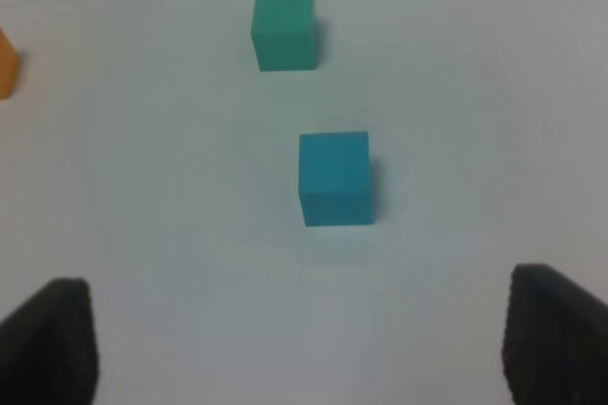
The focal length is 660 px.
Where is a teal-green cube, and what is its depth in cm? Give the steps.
Pixel: (285, 39)
Endpoints: (251, 31), (315, 29)
Size in pixels = sqrt((315 - 251)^2 + (31 - 29)^2) = 64 px
Real size ≈ 4.1 cm
Depth = focal length * real size / size in pixels = 660 * 4.1 / 64 = 42.3 cm
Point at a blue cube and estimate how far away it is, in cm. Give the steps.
Pixel: (333, 161)
Endpoints: (333, 133), (338, 224)
Size in pixels = sqrt((338 - 333)^2 + (224 - 133)^2) = 91 px
Real size ≈ 5.2 cm
Depth = focal length * real size / size in pixels = 660 * 5.2 / 91 = 37.7 cm
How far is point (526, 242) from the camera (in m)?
0.359
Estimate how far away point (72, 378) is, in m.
0.108
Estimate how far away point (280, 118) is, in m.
0.430
